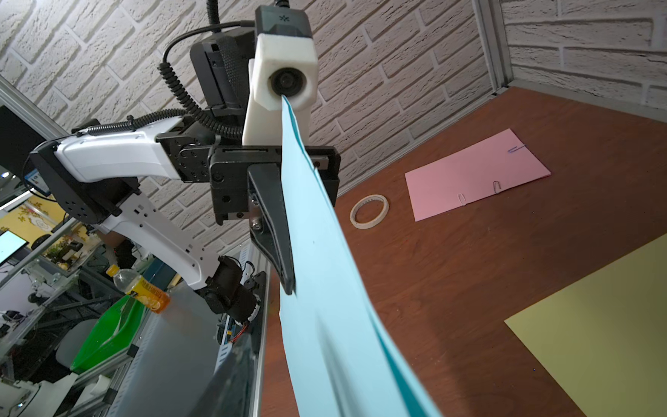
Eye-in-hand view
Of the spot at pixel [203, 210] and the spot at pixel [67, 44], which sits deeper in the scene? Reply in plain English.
Comparing the spot at pixel [203, 210] with the spot at pixel [67, 44], the object at greater depth is the spot at pixel [203, 210].
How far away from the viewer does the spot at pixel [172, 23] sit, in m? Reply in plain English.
Seen from the camera, the spot at pixel [172, 23] lies at a depth of 0.525 m.
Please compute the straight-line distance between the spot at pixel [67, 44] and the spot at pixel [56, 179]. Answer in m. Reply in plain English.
The actual distance between the spot at pixel [67, 44] and the spot at pixel [56, 179] is close to 0.435 m.
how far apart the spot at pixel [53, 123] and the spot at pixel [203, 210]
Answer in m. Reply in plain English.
The straight-line distance between the spot at pixel [53, 123] and the spot at pixel [203, 210] is 0.416 m.
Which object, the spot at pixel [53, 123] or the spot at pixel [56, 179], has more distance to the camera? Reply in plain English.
Of the spot at pixel [53, 123] and the spot at pixel [56, 179], the more distant from the viewpoint is the spot at pixel [53, 123].
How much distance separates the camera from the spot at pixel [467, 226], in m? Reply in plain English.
Along the camera's viewing axis, the spot at pixel [467, 226] is 0.436 m out.
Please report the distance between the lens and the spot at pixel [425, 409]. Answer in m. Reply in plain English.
The spot at pixel [425, 409] lies at roughly 0.053 m from the camera.
